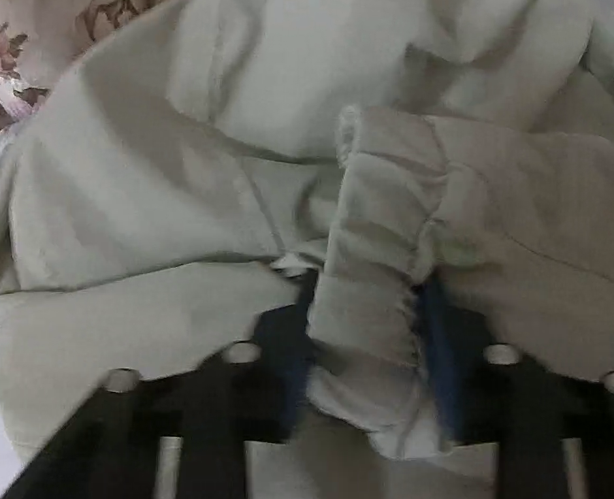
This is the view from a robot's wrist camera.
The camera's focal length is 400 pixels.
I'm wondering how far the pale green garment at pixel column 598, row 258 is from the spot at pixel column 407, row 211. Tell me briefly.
About 66 mm.

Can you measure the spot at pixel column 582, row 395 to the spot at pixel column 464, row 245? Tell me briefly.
It's about 55 mm.

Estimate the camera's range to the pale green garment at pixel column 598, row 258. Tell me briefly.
104 mm or so.

